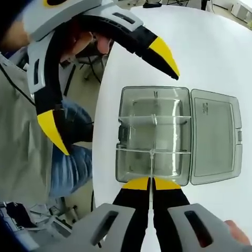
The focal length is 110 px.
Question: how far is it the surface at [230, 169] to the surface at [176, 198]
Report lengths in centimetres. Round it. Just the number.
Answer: 18

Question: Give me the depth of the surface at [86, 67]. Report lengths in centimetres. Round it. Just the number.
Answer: 131

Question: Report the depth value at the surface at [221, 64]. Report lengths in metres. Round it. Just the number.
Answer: 0.18

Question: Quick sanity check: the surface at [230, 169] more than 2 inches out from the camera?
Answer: yep

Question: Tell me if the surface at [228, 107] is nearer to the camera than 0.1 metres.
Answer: nope

